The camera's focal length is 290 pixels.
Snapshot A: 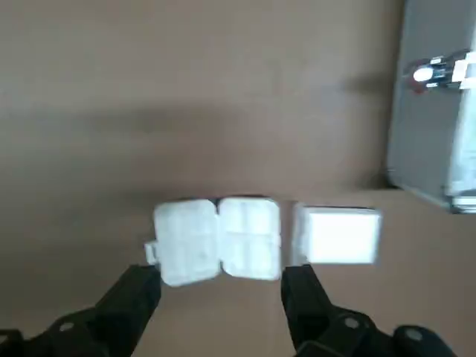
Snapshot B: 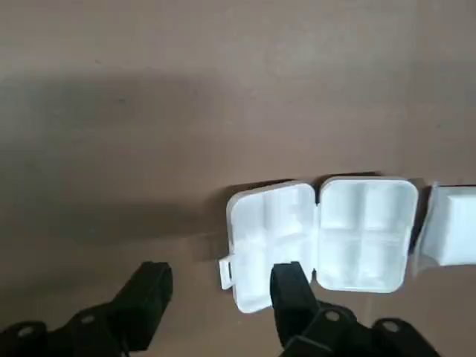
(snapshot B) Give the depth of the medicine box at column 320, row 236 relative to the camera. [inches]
The depth of the medicine box at column 320, row 236 is 10.0 inches.
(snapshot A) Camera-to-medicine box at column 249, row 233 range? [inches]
The medicine box at column 249, row 233 appears at a camera distance of 14.6 inches.
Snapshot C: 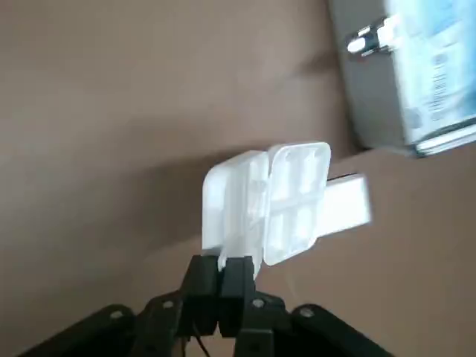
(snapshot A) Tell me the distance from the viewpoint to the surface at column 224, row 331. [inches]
The surface at column 224, row 331 appears at a camera distance of 16.8 inches.
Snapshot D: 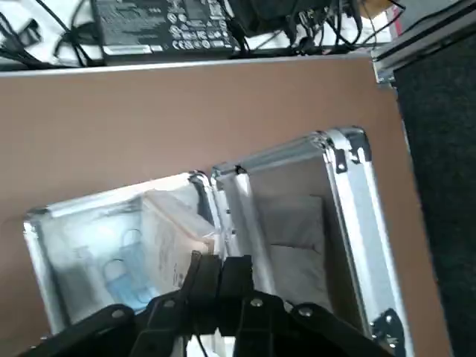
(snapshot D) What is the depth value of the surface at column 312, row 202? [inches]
Along the camera's viewing axis, the surface at column 312, row 202 is 8.3 inches out.
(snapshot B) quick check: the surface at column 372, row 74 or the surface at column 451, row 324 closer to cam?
Of the surface at column 372, row 74 and the surface at column 451, row 324, the camera is closer to the surface at column 372, row 74.
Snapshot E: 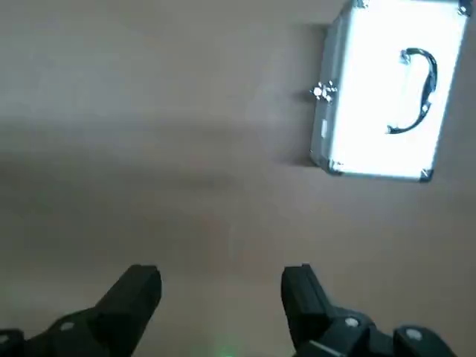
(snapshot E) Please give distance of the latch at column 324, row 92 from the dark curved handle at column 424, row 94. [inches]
distance from the latch at column 324, row 92 to the dark curved handle at column 424, row 94 is roughly 5.7 inches
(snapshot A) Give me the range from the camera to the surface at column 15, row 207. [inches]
The camera's distance to the surface at column 15, row 207 comes out to 14.4 inches.
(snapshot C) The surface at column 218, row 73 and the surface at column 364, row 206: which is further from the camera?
Of the surface at column 218, row 73 and the surface at column 364, row 206, the one farther from the camera is the surface at column 364, row 206.
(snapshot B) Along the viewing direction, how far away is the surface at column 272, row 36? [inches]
Looking through the camera, the surface at column 272, row 36 is about 8.1 inches away.
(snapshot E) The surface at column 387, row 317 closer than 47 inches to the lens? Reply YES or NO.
YES
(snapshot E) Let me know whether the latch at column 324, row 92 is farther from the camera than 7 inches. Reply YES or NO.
YES
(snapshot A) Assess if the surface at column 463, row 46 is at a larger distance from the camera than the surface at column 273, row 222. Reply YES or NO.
NO
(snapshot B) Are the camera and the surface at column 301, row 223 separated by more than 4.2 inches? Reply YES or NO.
YES
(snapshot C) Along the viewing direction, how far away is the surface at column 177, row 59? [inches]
Seen from the camera, the surface at column 177, row 59 lies at a depth of 13.5 inches.
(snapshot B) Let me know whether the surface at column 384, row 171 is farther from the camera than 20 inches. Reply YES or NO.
NO
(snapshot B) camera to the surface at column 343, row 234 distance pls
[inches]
Relative to the camera, the surface at column 343, row 234 sits at a depth of 10.0 inches.
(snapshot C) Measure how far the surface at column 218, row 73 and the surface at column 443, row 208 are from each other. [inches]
Straight-line distance, the surface at column 218, row 73 to the surface at column 443, row 208: 15.2 inches.
